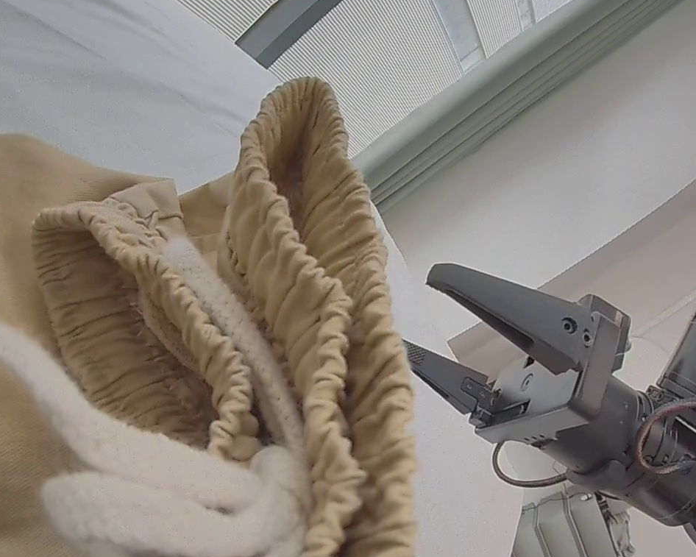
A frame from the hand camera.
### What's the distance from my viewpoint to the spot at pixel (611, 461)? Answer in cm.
Approximately 17.9 cm

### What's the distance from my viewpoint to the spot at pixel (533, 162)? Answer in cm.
Approximately 175.6 cm

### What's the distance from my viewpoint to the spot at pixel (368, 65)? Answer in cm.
Approximately 139.8 cm

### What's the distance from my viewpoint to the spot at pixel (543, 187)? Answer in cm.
Approximately 173.0 cm

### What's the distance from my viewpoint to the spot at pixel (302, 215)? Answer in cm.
Approximately 12.7 cm

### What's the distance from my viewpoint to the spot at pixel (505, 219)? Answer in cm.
Approximately 179.1 cm

